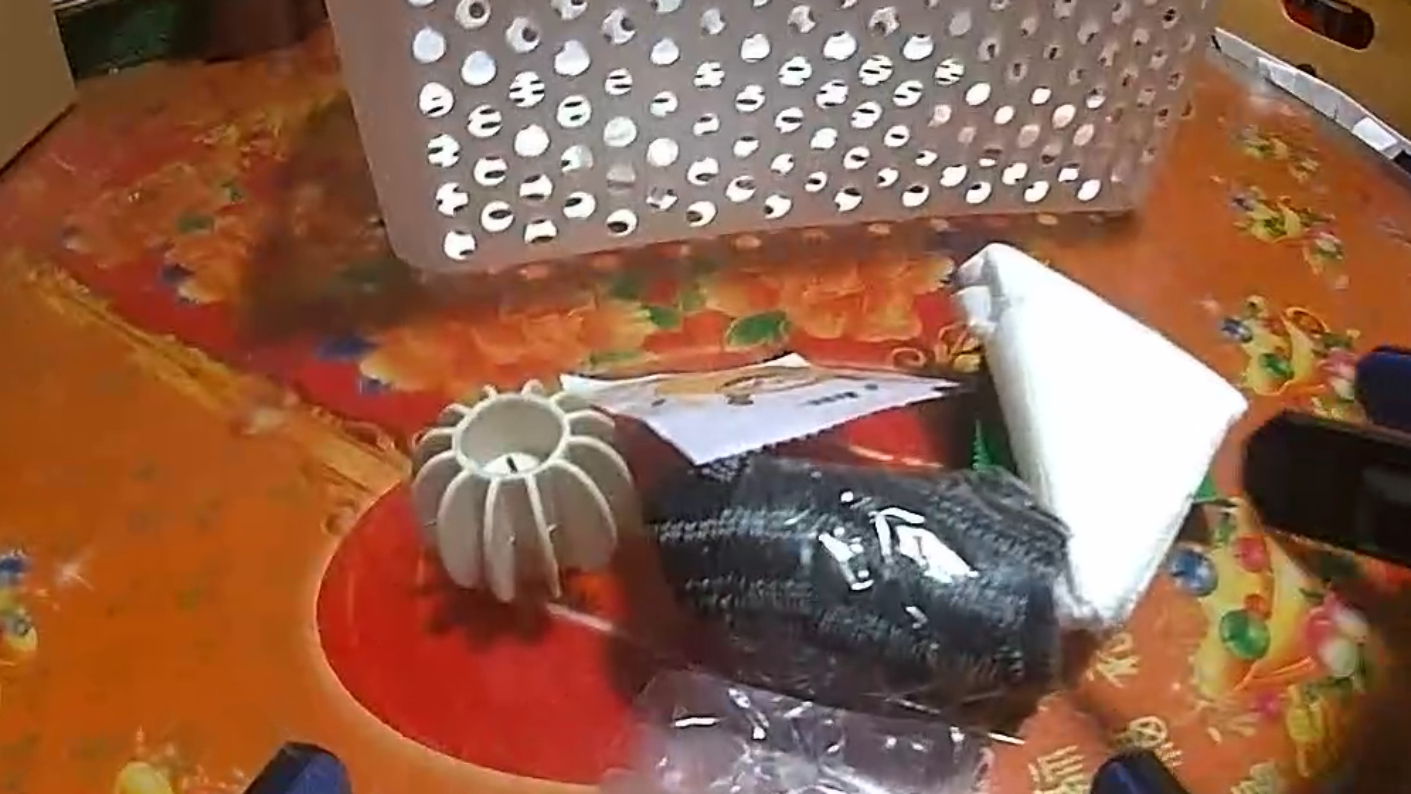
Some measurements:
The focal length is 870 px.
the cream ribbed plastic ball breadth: 4.0 centimeters.
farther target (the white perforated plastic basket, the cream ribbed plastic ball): The white perforated plastic basket.
